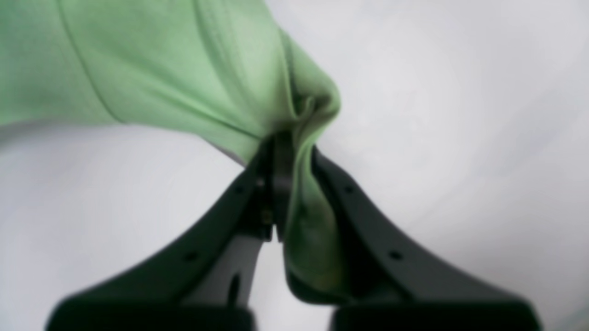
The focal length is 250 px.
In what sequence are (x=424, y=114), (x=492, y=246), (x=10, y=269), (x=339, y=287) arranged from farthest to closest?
(x=492, y=246)
(x=424, y=114)
(x=10, y=269)
(x=339, y=287)

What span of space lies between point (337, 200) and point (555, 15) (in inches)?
17.71

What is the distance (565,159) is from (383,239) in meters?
0.583

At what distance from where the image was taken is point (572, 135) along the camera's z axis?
0.408 metres

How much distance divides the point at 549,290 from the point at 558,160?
18.77 inches

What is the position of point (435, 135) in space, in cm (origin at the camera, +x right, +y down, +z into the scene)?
(25.6, -5.5, 46.2)

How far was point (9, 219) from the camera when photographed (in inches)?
13.20

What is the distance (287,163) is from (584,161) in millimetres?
600

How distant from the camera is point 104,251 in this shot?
37.1cm

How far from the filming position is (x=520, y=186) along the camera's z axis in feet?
1.616

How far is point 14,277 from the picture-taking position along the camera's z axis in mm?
312

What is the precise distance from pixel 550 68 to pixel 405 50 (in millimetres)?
205

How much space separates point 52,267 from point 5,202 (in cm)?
10.8

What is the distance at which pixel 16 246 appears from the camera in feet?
1.075

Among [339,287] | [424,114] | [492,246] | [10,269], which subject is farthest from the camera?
[492,246]

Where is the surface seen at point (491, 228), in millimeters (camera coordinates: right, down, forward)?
(456, 145, 582)

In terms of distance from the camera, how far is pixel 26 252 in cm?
32.9

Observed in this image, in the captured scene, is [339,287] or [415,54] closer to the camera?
[339,287]

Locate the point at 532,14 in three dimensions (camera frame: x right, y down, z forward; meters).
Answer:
(0.309, -0.197, 0.322)

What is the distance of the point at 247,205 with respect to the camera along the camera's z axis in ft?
0.260

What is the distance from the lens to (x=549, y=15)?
1.046 ft

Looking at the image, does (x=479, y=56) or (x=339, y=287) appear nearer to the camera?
(x=339, y=287)

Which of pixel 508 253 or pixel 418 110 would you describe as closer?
pixel 418 110
